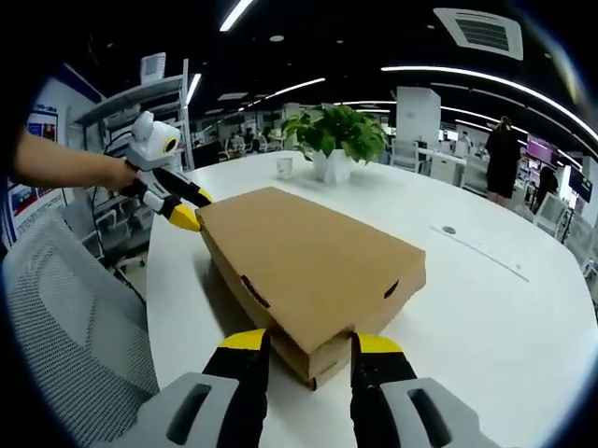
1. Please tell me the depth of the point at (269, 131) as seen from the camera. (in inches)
approximately 209.6 inches
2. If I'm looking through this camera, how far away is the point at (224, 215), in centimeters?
approximately 22.2 centimeters
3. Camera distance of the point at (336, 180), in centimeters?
approximately 70.0 centimeters
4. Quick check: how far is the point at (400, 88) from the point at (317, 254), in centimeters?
approximately 609.5 centimeters
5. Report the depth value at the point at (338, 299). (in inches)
approximately 4.5 inches
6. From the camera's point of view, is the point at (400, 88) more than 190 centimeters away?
yes
